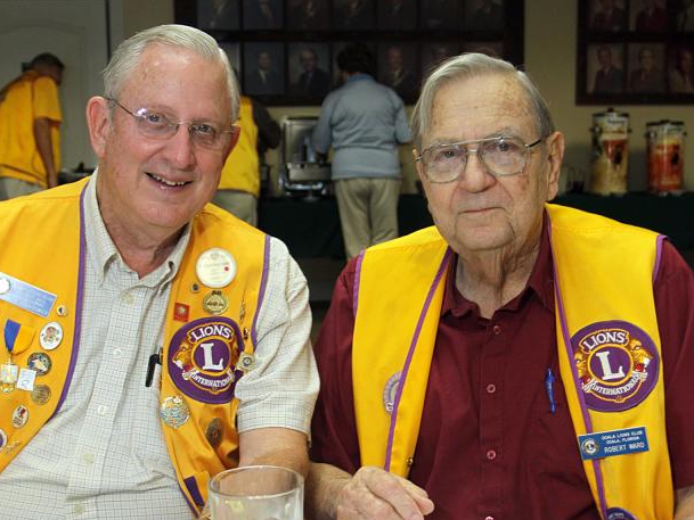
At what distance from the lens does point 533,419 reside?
1.64 metres

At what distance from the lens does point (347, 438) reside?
5.85ft

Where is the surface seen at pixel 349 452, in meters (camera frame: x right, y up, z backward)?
(0.00, -0.37, -1.78)

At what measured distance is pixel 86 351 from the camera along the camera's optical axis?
1653mm

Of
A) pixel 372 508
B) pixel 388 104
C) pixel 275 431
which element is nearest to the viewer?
pixel 372 508

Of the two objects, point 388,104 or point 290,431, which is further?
point 388,104

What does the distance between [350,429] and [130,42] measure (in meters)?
0.82

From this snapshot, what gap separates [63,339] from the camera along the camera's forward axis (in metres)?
1.64

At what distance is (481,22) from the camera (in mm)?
7853

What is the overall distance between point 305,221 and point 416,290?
5.12m

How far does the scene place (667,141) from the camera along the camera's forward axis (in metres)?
7.47

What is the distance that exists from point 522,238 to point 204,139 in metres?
0.59

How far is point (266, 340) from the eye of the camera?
1.69 meters

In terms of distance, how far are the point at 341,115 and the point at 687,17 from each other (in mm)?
3412

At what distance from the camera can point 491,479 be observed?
164 centimetres

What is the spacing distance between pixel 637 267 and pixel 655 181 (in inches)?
246

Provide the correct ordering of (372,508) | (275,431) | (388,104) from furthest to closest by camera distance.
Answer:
(388,104)
(275,431)
(372,508)

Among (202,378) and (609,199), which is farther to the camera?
(609,199)

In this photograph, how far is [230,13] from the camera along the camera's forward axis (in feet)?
24.8

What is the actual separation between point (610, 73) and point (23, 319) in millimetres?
7203

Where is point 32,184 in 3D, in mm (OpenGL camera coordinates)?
(-2284, 545, -6857)

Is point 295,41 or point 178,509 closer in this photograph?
point 178,509

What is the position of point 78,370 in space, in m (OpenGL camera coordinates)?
(-0.47, -0.19, -1.64)
